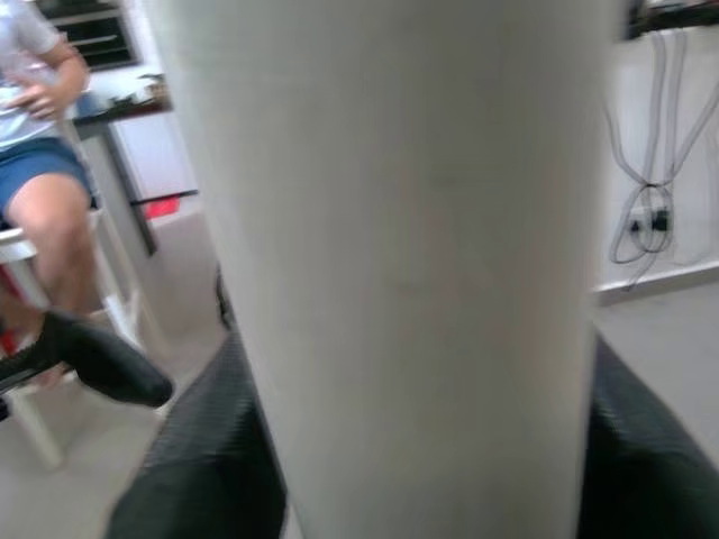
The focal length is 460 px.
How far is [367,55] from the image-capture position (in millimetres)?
46

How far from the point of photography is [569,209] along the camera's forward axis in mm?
54

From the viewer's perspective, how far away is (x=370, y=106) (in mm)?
48

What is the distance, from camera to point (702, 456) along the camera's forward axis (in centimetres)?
6.2

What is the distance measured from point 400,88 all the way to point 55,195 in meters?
1.213

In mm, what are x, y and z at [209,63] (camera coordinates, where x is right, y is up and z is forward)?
(-17, 23, 50)

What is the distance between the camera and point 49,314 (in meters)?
0.251

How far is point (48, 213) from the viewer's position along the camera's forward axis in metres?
1.008

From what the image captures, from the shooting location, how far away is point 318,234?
0.179 feet

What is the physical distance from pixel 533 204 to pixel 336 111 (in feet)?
0.080

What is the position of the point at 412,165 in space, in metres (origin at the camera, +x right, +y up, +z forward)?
(0.006, 0.011, 0.050)

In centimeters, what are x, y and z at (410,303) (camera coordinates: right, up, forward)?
(0.6, -0.5, 5.6)

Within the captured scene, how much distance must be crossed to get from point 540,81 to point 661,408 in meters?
0.053

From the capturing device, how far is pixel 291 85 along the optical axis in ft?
0.159

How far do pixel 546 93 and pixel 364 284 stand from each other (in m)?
0.029

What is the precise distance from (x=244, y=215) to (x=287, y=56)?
0.020 meters

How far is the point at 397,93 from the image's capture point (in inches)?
1.87
